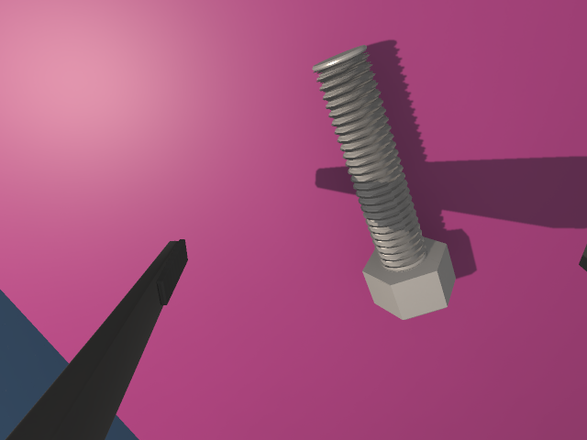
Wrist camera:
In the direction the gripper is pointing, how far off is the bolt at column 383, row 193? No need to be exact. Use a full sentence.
Along the tool axis, the bolt at column 383, row 193 sits beyond the tool tip by 4 centimeters.
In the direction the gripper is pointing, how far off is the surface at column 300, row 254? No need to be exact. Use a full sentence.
Along the tool axis, the surface at column 300, row 254 sits beyond the tool tip by 6 centimeters.
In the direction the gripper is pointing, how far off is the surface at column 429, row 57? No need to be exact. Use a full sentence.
Along the tool axis, the surface at column 429, row 57 sits beyond the tool tip by 6 centimeters.
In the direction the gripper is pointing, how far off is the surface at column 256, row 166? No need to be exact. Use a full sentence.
Along the tool axis, the surface at column 256, row 166 sits beyond the tool tip by 6 centimeters.
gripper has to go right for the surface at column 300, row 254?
nope
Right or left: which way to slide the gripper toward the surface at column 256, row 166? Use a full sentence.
The surface at column 256, row 166 lies to the gripper's left.
